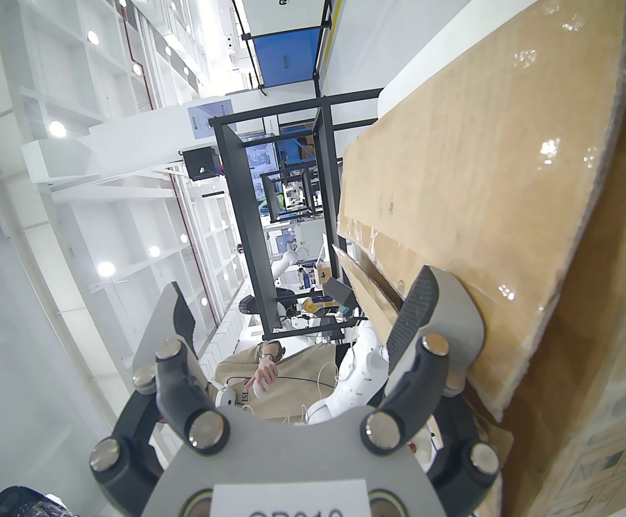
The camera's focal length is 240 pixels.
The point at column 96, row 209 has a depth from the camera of 146.9 in.
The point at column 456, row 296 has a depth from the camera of 3.1 in.
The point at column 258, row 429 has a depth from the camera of 2.3 in.
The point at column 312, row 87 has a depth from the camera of 159.3 in.
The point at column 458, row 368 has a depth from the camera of 2.8 in.
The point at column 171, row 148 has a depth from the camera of 139.6 in.
